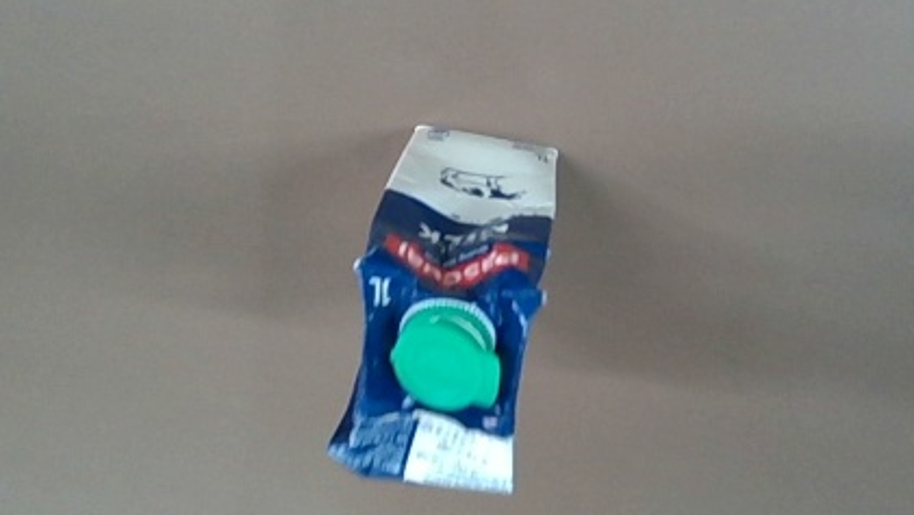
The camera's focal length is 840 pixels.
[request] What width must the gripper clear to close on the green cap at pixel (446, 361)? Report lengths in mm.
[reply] ~33 mm
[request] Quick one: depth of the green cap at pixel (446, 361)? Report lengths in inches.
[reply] ~10.1 in
